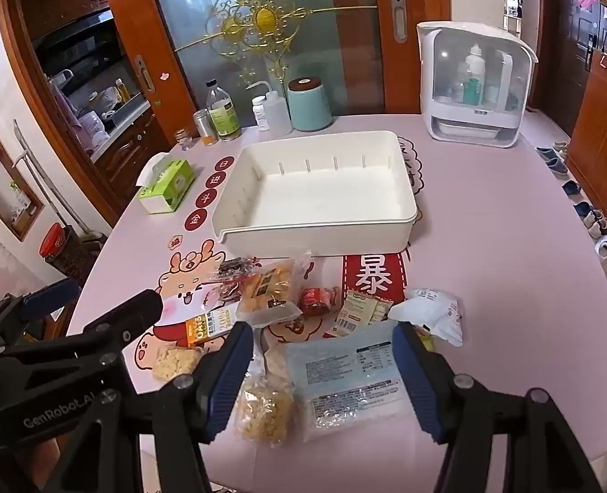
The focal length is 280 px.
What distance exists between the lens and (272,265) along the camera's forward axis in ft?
1.359

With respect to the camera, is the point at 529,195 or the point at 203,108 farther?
the point at 203,108

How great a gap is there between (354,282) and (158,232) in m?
0.462

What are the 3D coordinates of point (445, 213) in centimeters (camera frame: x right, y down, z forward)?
(25.8, -6.1, 45.3)

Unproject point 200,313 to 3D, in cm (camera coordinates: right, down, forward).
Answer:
(-17.2, 11.0, 42.9)

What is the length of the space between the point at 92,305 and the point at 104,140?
1.224 m

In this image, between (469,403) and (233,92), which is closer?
(469,403)

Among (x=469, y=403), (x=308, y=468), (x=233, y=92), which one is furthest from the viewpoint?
(x=233, y=92)

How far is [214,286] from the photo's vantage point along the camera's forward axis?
18.02 inches

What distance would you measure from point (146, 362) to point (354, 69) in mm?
864

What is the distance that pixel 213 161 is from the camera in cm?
72.6

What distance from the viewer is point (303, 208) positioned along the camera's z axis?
1.732ft

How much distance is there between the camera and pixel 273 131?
73.0cm

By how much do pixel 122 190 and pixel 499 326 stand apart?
1803 millimetres

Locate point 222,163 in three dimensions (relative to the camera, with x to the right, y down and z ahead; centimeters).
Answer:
(-22.1, -22.5, 70.5)

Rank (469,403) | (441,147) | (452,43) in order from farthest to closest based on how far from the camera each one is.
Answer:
(441,147), (452,43), (469,403)

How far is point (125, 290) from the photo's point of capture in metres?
0.499

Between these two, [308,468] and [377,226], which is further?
[377,226]

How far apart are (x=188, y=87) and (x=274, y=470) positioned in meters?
0.987

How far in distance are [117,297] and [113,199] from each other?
3.530 ft

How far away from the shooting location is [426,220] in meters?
0.451

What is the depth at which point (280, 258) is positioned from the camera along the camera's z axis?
18.18 inches

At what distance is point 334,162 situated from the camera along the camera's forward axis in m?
0.567
